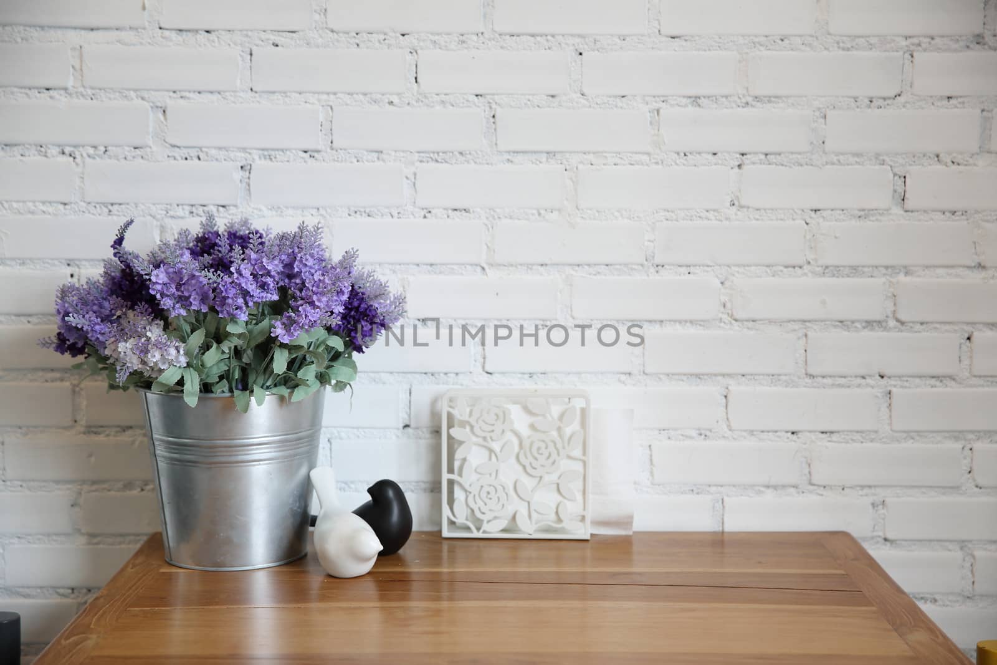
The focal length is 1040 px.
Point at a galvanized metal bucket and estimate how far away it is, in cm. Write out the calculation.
Position in the image: (233, 478)
Edge pixels: (224, 396), (243, 569)
Apparent span = sqrt((243 - 224)^2 + (569 - 396)^2) = 174 px
Real span ≈ 17.7 cm
Distance from the camera = focal length * real span / apparent span = 1040 * 17.7 / 174 = 105.8 cm
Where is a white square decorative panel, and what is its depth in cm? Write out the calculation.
Position in the image: (516, 464)
Edge pixels: (496, 390), (534, 538)
Apparent span = sqrt((534 - 496)^2 + (538 - 390)^2) = 153 px
Real span ≈ 17.0 cm
Distance from the camera = focal length * real span / apparent span = 1040 * 17.0 / 153 = 115.6 cm
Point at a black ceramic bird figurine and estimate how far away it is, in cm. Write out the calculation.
Position in the image: (387, 515)
Edge pixels: (379, 480), (396, 551)
Apparent span = sqrt((396 - 379)^2 + (551 - 480)^2) = 73 px
Real span ≈ 7.6 cm
Distance from the camera = focal length * real span / apparent span = 1040 * 7.6 / 73 = 108.3 cm
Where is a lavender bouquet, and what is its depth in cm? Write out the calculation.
Position in the image: (227, 315)
Edge pixels: (59, 321), (403, 309)
Apparent span = sqrt((403 - 59)^2 + (321 - 309)^2) = 344 px
Real span ≈ 33.4 cm
Distance from the camera = focal length * real span / apparent span = 1040 * 33.4 / 344 = 101.0 cm
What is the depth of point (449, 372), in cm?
120.8
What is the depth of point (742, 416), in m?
1.209
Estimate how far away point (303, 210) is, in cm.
119.2
